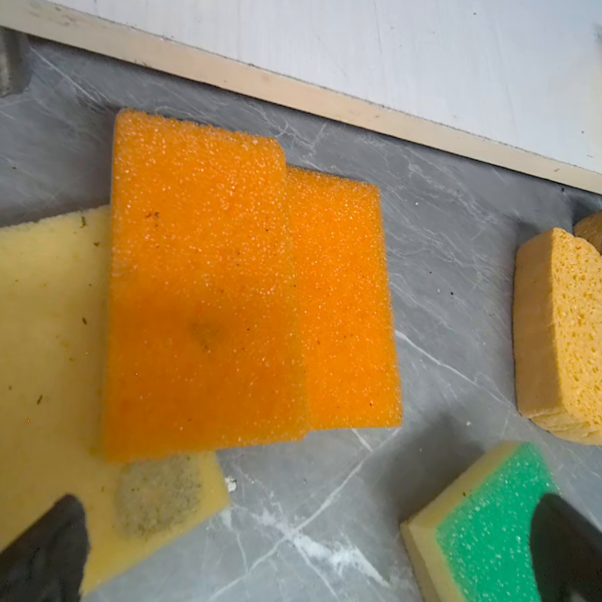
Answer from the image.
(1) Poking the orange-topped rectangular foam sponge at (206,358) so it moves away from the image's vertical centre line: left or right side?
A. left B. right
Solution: B.
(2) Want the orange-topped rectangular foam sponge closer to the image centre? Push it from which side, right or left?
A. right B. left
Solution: B.
